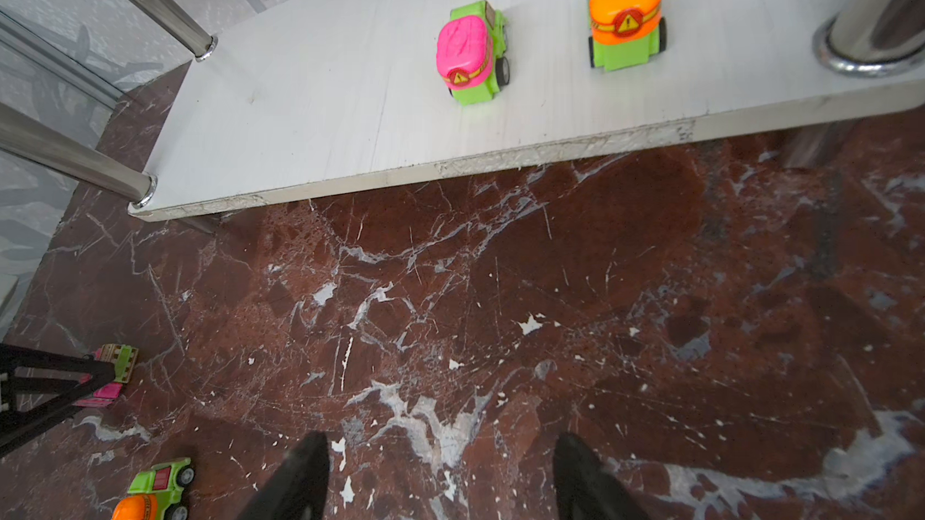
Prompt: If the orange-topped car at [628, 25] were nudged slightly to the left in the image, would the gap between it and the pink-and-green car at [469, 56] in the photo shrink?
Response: yes

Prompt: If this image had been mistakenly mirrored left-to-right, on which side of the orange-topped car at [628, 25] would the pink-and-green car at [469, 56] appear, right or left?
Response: right

